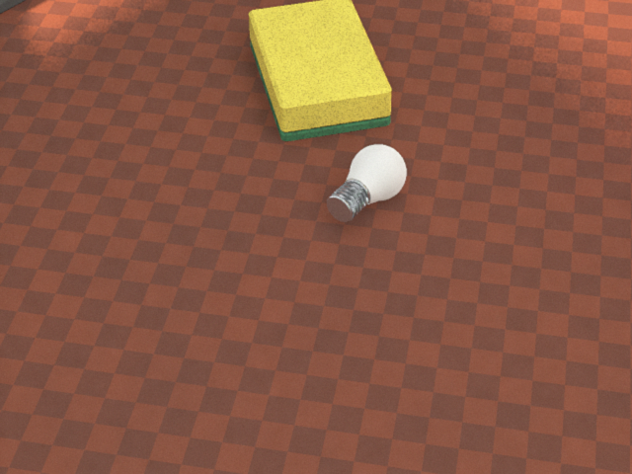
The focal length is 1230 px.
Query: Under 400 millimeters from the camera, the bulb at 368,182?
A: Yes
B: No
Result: B
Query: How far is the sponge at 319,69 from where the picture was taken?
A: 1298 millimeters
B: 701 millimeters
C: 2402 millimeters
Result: B
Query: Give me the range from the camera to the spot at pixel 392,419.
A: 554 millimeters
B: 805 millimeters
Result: A
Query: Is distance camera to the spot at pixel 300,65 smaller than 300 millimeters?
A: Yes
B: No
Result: B
